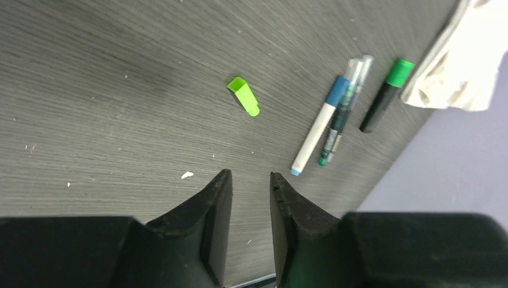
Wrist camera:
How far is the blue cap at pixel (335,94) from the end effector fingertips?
16.7 centimeters

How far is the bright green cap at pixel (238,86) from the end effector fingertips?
7.2 centimeters

